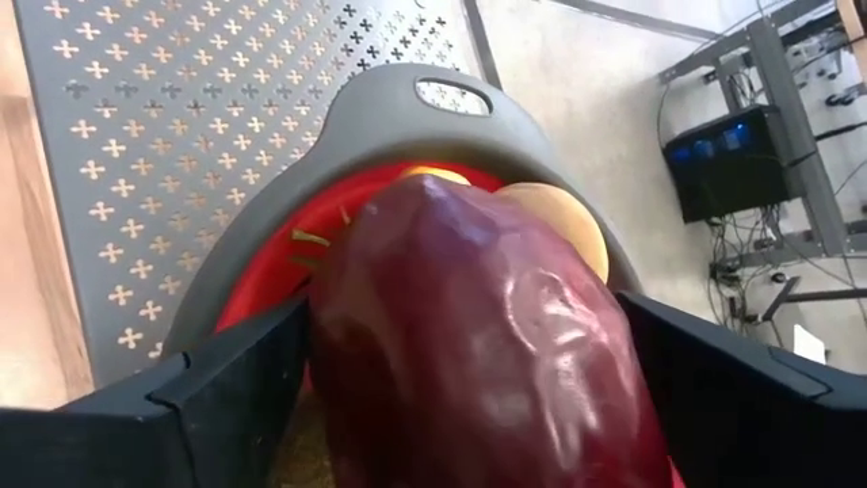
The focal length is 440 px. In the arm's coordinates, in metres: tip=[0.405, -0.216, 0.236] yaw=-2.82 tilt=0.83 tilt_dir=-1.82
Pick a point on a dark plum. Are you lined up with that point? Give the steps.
Dark plum: at (488, 340)
Spot straight below the gripper: (473, 316)
Gap right in the picture ~ -0.019 m, ignoring height (the point only appears right of the landing spot because of the viewpoint)
Gap up in the picture ~ -0.009 m
Picture right, in the arm's axes = (cos(yaw), sin(yaw)) = (cos(-2.82), sin(-2.82)) = (-0.949, -0.316)
Picture up, in the arm's axes = (-sin(yaw), cos(yaw)) = (0.316, -0.949)
Move = gap right * picture right + gap up * picture up = -0.019 * (-0.949, -0.316) + (-0.009) * (0.316, -0.949) = (0.015, 0.015) m
New position = tip + move = (0.405, -0.216) + (0.015, 0.015) = (0.420, -0.201) m
Distance to move = sqrt(0.015**2 + 0.015**2) = 0.021 m
Lined up (within 0.02 m)? 0.021 >= 0.02, so no
